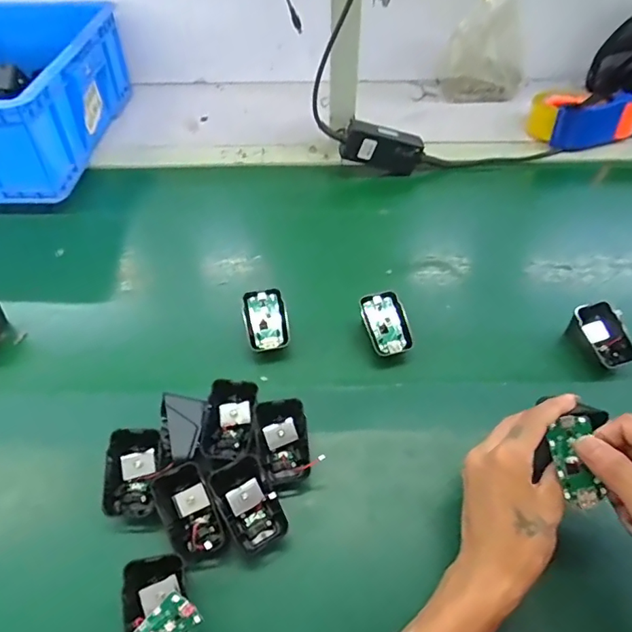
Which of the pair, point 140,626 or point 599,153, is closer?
point 140,626

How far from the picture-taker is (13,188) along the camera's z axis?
2.166ft

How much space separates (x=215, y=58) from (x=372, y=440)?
2.586 ft

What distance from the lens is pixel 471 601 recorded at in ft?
1.05

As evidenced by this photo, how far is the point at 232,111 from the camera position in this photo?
85.4 centimetres

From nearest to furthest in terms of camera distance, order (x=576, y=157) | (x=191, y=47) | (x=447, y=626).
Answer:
(x=447, y=626)
(x=576, y=157)
(x=191, y=47)

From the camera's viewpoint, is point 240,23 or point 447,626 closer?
point 447,626

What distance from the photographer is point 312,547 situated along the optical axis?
1.339 feet

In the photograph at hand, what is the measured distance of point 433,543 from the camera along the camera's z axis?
40.9 centimetres

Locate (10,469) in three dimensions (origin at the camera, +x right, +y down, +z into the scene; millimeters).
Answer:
(-292, 147, 466)

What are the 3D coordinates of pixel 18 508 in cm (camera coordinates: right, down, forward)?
(-27.6, 17.9, 45.2)

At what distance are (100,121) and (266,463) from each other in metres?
0.66

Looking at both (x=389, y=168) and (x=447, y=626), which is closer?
(x=447, y=626)

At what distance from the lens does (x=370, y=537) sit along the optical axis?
0.41 metres

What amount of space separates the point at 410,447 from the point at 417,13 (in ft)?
2.54

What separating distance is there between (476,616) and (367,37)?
3.261 ft

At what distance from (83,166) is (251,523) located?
0.59 meters

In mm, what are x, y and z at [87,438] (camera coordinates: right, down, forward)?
(-231, 124, 494)

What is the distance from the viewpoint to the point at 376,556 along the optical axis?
407mm

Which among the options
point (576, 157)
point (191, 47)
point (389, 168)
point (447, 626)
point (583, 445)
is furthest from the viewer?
point (191, 47)

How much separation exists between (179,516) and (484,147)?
0.80 meters

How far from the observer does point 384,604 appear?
1.292ft

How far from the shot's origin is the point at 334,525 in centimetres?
41.5
